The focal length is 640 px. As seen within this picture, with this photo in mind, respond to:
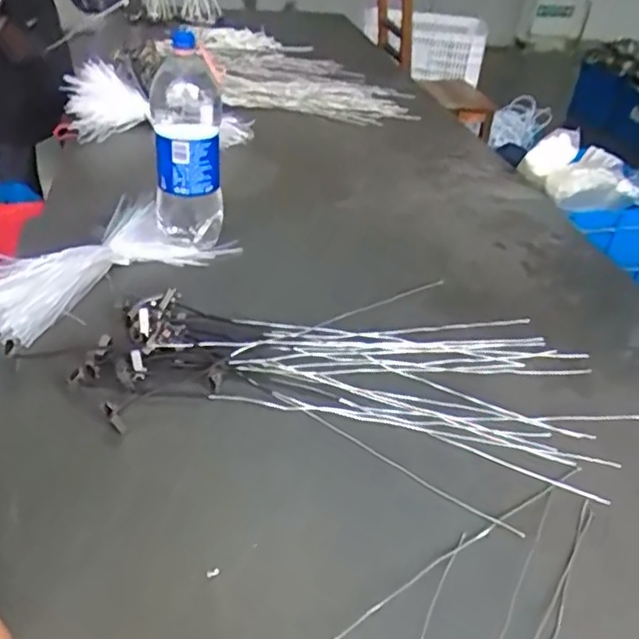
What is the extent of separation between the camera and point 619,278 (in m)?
1.046

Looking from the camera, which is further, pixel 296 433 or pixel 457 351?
pixel 457 351

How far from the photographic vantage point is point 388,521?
2.218ft

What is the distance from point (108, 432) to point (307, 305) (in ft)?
2.263

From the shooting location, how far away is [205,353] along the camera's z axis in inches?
31.60

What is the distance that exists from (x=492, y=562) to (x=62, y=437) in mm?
473

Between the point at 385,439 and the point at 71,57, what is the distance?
2.048 metres

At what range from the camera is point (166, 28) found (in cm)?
237.5

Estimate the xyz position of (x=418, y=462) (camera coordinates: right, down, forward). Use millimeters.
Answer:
(111, 159, 715)

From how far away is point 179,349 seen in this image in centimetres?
80.8

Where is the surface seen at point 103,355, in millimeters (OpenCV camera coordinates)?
(-266, 44, 788)

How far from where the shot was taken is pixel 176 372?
0.797 metres

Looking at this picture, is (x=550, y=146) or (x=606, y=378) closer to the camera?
(x=606, y=378)

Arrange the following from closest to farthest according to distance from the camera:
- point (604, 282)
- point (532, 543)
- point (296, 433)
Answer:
point (532, 543) < point (296, 433) < point (604, 282)

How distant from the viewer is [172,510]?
0.686 m

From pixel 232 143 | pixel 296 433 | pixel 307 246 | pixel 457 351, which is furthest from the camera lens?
pixel 232 143

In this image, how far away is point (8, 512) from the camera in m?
0.654

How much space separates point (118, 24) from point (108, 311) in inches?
77.19

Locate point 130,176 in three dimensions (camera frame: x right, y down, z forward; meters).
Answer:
(-0.429, -0.325, 1.449)

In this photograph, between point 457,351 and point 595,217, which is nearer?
point 457,351

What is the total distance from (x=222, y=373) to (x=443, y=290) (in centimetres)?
42.9

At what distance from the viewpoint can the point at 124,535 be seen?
0.664 meters

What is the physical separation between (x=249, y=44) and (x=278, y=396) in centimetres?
182.1
